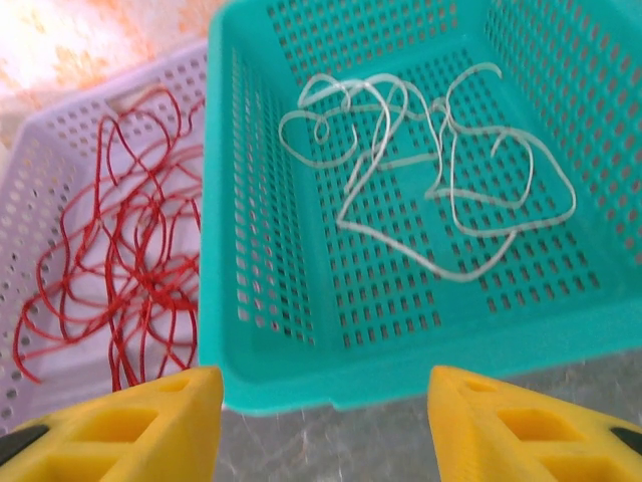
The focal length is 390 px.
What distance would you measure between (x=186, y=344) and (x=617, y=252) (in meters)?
0.307

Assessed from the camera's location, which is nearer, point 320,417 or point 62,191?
point 320,417

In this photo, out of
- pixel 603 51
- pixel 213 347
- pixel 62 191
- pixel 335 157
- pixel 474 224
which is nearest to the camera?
pixel 213 347

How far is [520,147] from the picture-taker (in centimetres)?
30.2

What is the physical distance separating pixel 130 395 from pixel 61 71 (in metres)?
0.439

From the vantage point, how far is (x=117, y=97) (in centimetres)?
40.6

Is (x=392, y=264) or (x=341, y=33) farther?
(x=341, y=33)

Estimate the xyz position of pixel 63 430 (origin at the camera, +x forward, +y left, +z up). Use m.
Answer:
(0.063, 0.042, -0.031)

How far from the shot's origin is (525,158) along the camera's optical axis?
299 mm

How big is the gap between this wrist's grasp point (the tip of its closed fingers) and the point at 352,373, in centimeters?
7.1

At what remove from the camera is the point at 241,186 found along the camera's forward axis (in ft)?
0.841

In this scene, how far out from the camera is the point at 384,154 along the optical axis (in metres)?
0.341

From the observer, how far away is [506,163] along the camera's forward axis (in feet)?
0.981

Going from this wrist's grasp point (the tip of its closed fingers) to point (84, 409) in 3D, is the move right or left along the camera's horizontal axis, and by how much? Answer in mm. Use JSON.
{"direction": "left", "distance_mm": 43}

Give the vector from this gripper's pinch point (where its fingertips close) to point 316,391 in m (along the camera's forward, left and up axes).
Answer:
(0.068, 0.004, -0.028)

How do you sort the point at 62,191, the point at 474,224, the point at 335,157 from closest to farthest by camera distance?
the point at 474,224, the point at 335,157, the point at 62,191

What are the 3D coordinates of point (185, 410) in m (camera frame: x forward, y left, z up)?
(0.070, 0.025, -0.031)

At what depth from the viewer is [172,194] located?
392mm

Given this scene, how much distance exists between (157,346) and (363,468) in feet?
0.612

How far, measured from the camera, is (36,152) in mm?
410

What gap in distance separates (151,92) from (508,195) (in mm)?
358

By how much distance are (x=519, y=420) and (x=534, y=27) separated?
12.01 inches

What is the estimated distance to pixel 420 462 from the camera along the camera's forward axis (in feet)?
0.743

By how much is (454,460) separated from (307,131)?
34.4 cm

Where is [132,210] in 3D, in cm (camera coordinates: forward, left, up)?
(40.1, 19.7, 2.8)

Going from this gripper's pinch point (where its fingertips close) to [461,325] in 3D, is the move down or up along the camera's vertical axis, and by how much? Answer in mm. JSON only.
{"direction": "down", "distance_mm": 22}
